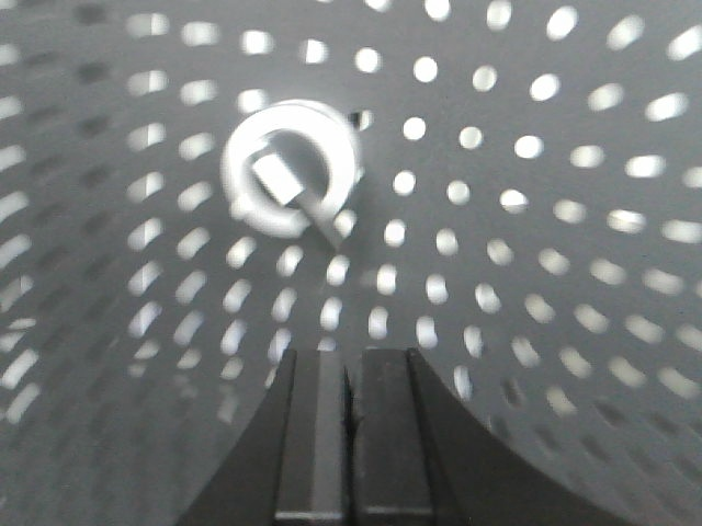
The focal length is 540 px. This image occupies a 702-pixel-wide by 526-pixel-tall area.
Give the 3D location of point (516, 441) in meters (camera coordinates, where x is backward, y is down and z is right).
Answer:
(-0.196, 0.070, 0.059)

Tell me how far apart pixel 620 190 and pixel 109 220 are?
160mm

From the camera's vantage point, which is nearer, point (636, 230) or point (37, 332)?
point (636, 230)

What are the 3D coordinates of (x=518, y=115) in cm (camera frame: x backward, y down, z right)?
(-15.3, -3.7, 4.7)

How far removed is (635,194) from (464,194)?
4.7 centimetres

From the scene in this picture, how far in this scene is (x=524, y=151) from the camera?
156 millimetres

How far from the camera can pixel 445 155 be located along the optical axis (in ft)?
0.52

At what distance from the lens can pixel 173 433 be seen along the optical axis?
0.22 meters

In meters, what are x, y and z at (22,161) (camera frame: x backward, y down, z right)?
(-0.186, -0.029, -0.112)

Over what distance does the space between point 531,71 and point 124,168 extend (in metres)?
0.13

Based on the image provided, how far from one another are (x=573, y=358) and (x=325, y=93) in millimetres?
118

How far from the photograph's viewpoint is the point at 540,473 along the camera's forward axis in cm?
7.1

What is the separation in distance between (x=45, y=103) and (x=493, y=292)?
0.507ft

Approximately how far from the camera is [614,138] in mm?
151

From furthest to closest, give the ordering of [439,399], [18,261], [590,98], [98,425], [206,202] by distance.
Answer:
[98,425] > [18,261] > [206,202] > [590,98] > [439,399]

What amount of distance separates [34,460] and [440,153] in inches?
8.28

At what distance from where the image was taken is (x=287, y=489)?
7.0cm

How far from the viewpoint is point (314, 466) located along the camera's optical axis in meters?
0.07

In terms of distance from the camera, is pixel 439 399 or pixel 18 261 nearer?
pixel 439 399

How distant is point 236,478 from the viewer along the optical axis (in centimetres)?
7.2

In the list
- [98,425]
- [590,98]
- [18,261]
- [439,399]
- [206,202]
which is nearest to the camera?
[439,399]

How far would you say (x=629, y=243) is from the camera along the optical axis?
0.17 metres

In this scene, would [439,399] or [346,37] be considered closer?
[439,399]
